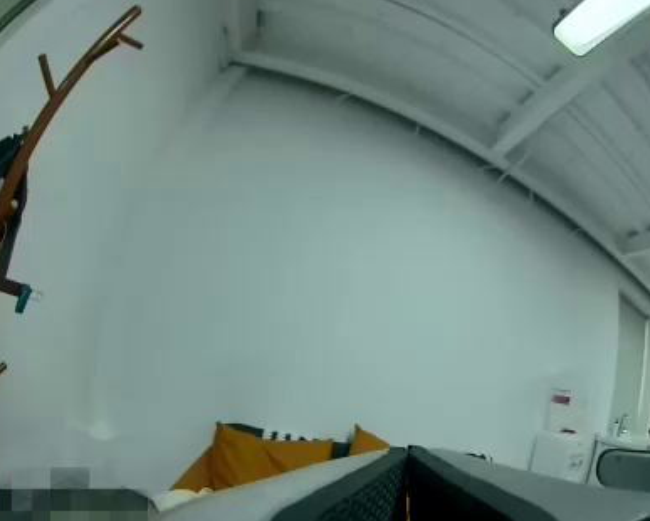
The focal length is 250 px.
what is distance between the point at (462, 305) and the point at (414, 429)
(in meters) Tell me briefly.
Close to 0.80 metres.

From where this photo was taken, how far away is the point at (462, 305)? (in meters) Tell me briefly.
1.36 metres.

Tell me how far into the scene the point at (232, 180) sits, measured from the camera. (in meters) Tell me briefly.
Around 1.47 metres.

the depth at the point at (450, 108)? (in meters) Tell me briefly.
I'd estimate 1.62 metres.

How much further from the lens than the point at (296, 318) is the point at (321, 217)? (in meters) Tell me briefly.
Roughly 0.19 metres farther from the camera.

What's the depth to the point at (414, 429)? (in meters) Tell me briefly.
About 1.09 metres.

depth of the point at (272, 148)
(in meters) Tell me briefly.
I'd say 1.56 metres.

